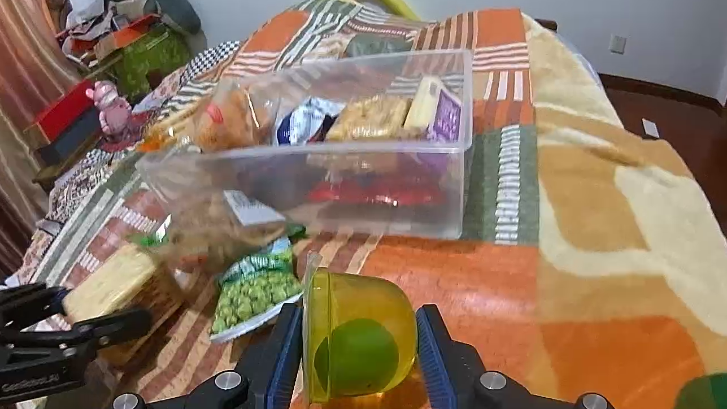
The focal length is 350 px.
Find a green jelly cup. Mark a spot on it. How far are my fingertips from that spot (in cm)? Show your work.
Where the fingertips would meet: pixel (359, 327), depth ≈ 12.9 cm
Green jelly cup: pixel (358, 321), depth ≈ 10.7 cm
Ahead = object depth - fingertip depth = 10.7 - 12.9 = -2.2 cm
Right of the fingertips ≈ 0.0 cm
Down from the fingertips ≈ -0.8 cm
Total distance = √(ahead² + right² + down²) = √((-2.2)² + 0.0² + (-0.8)²) = 2.3 cm
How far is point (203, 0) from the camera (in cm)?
139.7
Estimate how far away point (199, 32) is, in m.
1.53
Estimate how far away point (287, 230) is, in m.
0.23
